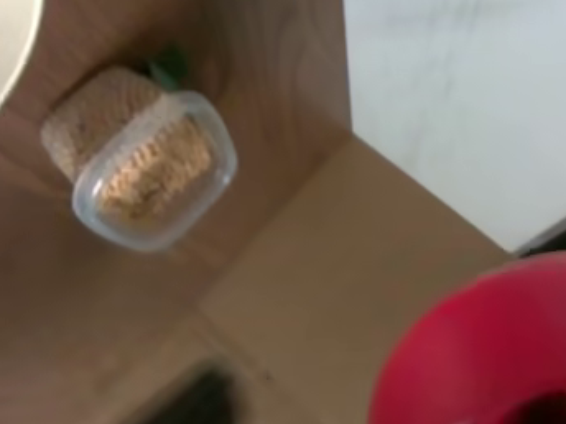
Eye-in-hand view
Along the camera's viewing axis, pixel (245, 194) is 77.5 centimetres out.
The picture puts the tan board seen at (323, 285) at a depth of 89.0 centimetres.
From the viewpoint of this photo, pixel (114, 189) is 39.9 centimetres away.
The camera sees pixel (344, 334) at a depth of 86.6 centimetres.
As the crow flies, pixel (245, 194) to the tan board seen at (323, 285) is 22.0 centimetres.
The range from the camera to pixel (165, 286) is 78.9 centimetres.
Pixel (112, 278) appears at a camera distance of 65.4 centimetres.
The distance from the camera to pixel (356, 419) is 83.7 centimetres.
